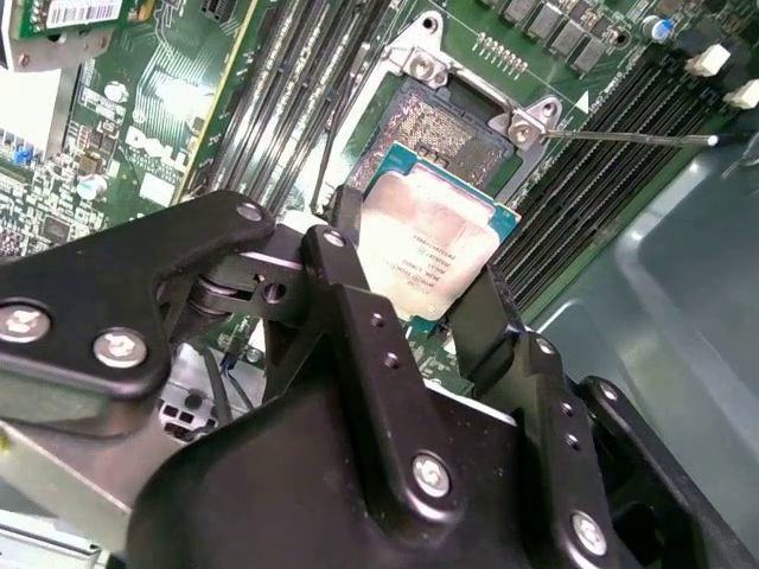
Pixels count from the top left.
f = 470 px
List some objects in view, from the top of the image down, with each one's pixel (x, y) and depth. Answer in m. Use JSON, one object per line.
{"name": "blue capacitor", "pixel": [656, 29], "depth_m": 0.159}
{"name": "white plastic connector", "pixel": [713, 59], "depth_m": 0.155}
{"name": "green motherboard", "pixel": [282, 103], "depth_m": 0.182}
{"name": "black memory slot", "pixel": [642, 162], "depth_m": 0.191}

